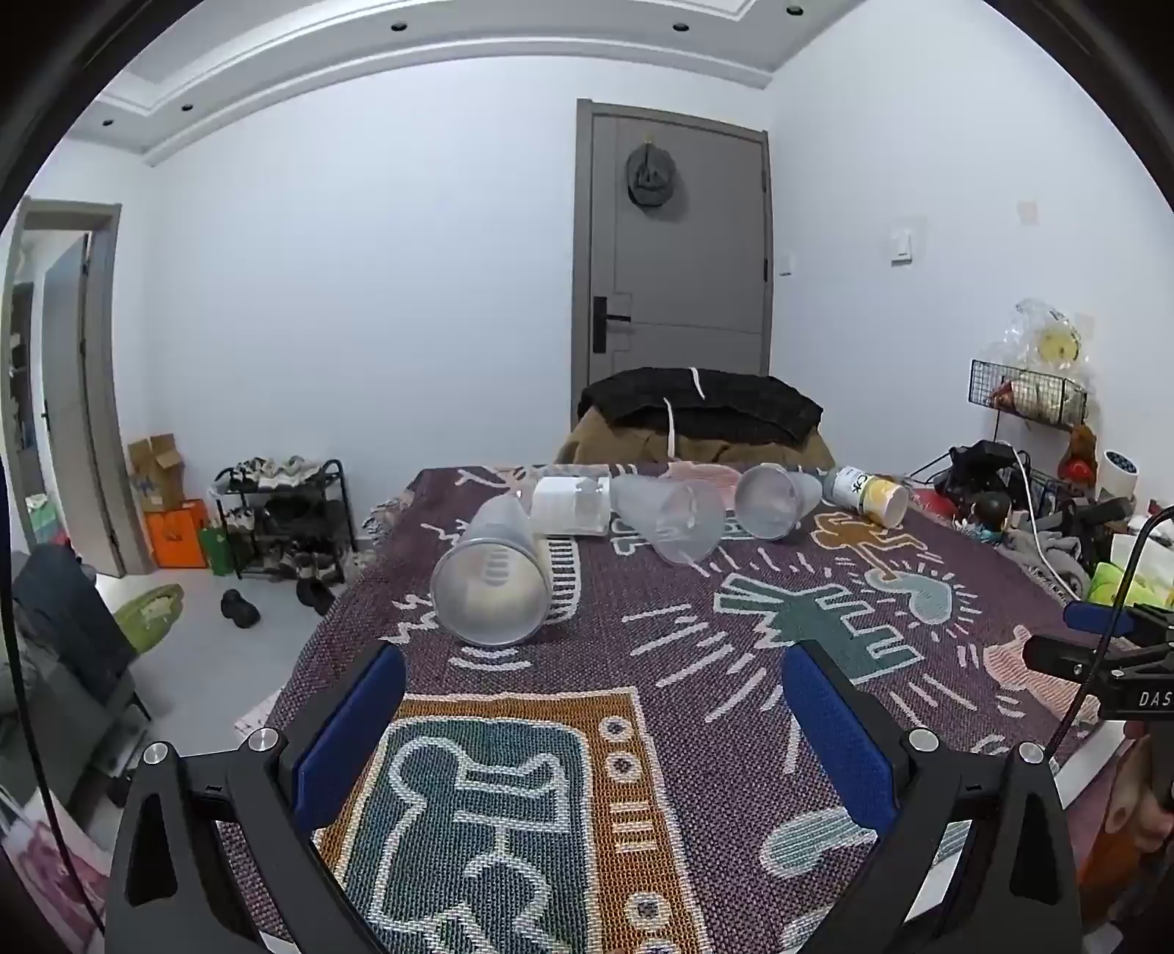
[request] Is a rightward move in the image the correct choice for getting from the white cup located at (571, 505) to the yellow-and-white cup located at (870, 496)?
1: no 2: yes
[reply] 2
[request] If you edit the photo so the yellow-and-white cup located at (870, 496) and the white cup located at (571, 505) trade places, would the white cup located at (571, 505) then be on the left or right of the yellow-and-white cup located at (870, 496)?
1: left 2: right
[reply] 2
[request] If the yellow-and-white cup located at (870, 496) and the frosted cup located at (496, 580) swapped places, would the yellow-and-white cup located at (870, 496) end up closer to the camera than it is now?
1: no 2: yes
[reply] 2
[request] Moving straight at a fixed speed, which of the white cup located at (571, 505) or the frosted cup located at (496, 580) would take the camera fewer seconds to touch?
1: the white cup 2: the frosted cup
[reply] 2
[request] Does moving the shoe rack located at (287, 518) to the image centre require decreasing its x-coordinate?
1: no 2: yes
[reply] 1
